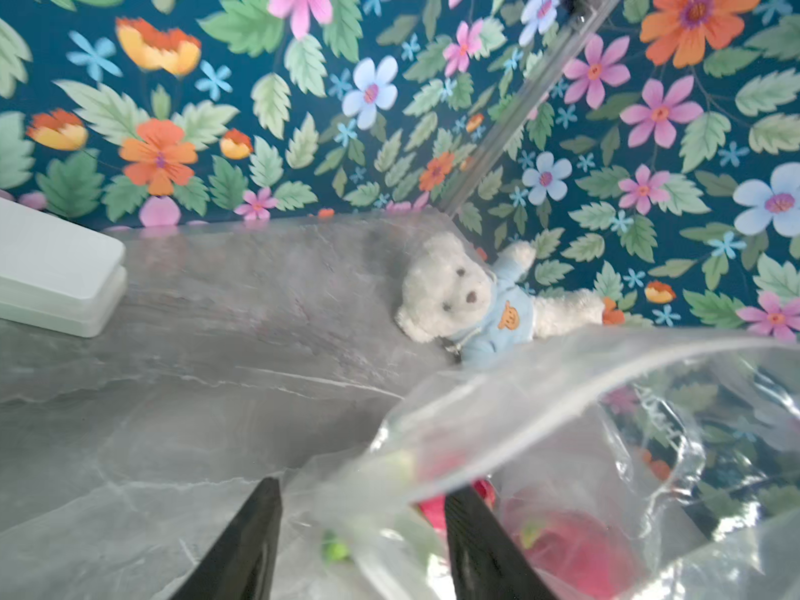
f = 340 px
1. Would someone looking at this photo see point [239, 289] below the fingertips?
No.
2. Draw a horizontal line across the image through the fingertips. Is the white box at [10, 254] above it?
Yes.
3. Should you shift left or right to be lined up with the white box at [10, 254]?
Left.
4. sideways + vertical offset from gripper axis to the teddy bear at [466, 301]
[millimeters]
Right: 125mm; down: 107mm.
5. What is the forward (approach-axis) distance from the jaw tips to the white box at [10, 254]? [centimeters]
About 17.7cm.
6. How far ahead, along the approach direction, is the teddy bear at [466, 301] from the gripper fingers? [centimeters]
About 32.3cm.
